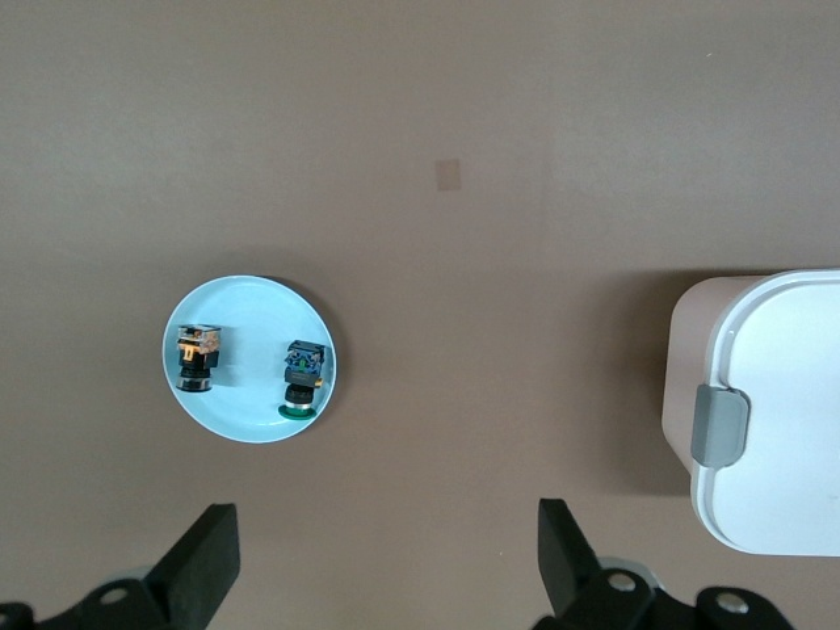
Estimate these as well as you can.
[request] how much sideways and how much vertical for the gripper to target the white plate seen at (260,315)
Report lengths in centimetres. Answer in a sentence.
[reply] It needs 16.1 centimetres left and 3.5 centimetres up.
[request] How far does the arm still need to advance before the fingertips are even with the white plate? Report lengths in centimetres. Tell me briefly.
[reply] Something like 37.0 centimetres.
